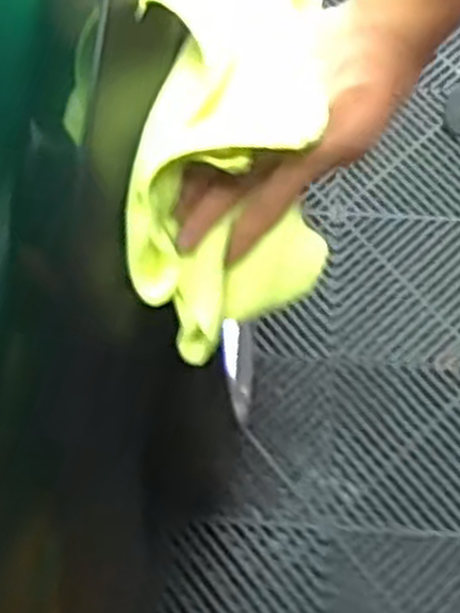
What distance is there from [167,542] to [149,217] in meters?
0.71

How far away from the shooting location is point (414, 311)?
1.14 meters

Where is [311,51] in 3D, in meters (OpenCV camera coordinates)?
(0.046, -0.145, 0.467)

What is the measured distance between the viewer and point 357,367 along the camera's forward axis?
3.694 feet

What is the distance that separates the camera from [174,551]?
1.09 m

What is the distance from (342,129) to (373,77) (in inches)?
1.35

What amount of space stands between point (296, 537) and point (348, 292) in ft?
1.03

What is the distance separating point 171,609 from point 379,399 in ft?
1.16

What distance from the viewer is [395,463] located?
3.618ft

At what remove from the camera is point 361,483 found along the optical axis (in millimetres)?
1097

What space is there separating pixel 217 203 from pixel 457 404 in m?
0.71

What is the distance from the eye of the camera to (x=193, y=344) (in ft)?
1.68

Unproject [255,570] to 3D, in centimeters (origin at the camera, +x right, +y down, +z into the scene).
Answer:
(3.2, 31.1, 108.4)

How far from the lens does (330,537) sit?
108.3 centimetres

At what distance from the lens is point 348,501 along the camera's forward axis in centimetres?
109.1

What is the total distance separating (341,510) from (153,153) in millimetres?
750

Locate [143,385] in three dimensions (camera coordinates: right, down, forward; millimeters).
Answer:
(-79, 70, 808)

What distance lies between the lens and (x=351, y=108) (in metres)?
0.46
